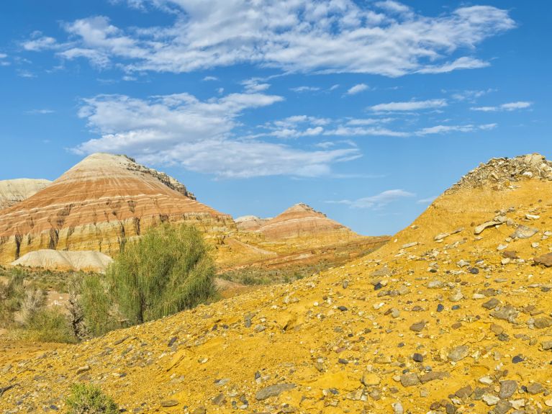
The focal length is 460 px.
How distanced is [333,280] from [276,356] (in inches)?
115

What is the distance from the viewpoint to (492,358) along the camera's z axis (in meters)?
6.67

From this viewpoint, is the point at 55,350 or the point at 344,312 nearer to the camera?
the point at 344,312

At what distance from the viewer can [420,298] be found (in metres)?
8.59

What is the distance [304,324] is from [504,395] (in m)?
3.90

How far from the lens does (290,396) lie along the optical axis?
23.4 feet

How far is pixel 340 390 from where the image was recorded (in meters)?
6.98

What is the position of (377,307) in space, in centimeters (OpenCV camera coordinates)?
(192, 190, 880)

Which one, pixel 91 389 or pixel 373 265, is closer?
pixel 91 389

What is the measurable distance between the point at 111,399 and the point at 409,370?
5.13 meters

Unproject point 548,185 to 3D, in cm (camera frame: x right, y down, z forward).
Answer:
(659, -52, 1121)

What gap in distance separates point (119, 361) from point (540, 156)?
37.2ft

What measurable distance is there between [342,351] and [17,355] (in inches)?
433

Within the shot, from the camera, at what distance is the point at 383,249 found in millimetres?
12141

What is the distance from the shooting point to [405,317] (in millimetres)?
8172

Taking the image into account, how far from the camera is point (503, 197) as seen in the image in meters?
11.5

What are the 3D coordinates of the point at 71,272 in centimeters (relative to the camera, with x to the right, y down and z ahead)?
(-2362, 757, 5366)

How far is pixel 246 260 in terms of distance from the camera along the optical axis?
74000 mm

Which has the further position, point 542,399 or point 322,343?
point 322,343

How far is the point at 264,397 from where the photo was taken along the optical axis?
7312 millimetres

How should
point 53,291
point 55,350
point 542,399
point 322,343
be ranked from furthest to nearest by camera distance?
point 53,291, point 55,350, point 322,343, point 542,399

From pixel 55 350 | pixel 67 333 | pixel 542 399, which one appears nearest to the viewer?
pixel 542 399

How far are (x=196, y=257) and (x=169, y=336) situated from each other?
26.3 ft
